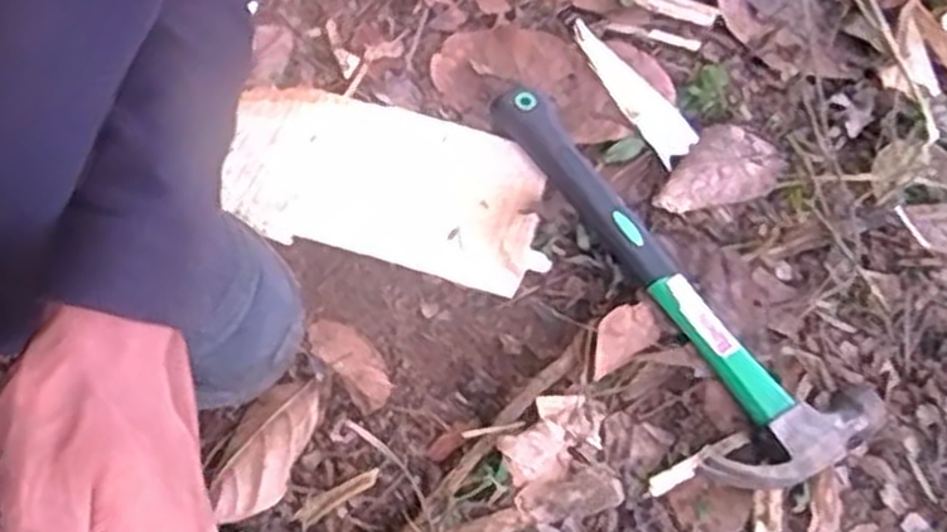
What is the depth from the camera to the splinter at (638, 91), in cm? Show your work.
Edge pixels: (575, 18), (685, 155)
True span parallel to the image plane: about 10.6 cm
Apparent span = sqrt((685 - 575)^2 + (155 - 18)^2) = 176 px
Focal length: about 950 px
Distance from the camera = focal length * true span / apparent span = 950 * 10.6 / 176 = 57.2 cm
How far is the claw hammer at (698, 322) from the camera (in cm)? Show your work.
Edge pixels: (491, 108), (861, 443)
True span parallel to the image plane: about 27.2 cm
Apparent span = sqrt((861 - 491)^2 + (443 - 108)^2) = 499 px
Distance from the camera = focal length * true span / apparent span = 950 * 27.2 / 499 = 51.8 cm
